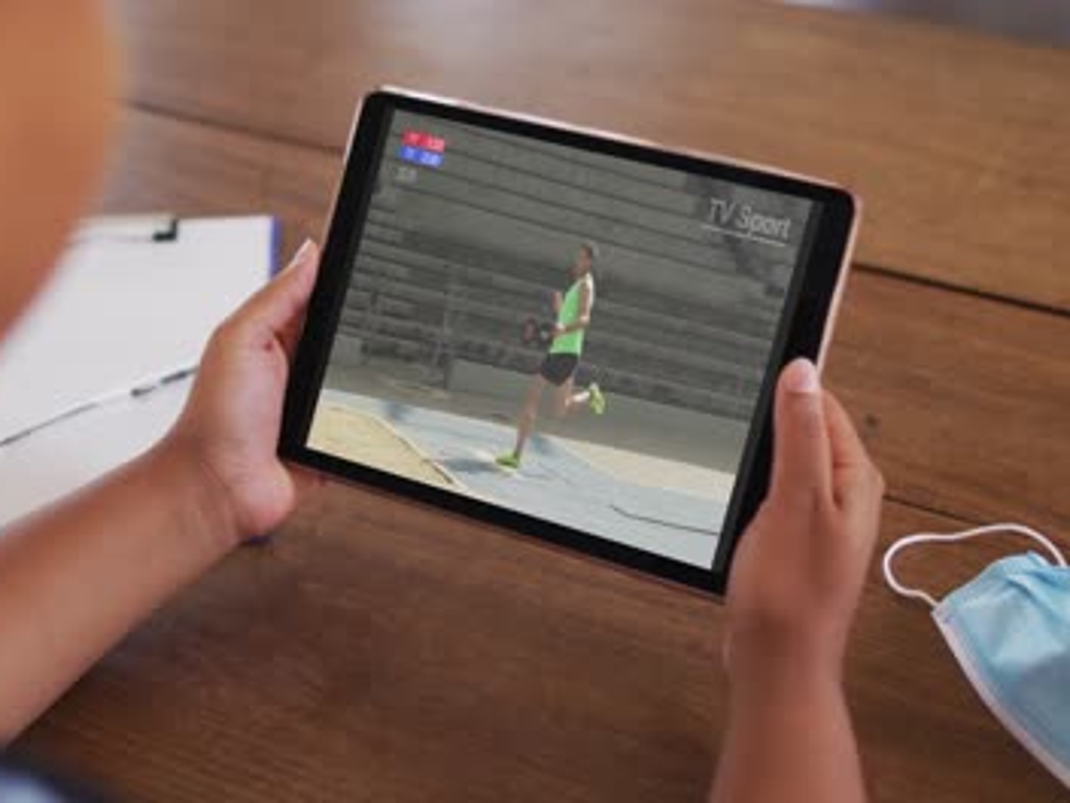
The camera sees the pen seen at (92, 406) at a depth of 102.8cm.
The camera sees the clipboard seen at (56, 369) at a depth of 105.5cm.
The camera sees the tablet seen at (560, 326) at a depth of 92.5cm.
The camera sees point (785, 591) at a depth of 87.5cm.
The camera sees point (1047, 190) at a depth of 110.5cm.
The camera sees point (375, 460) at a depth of 94.4cm.
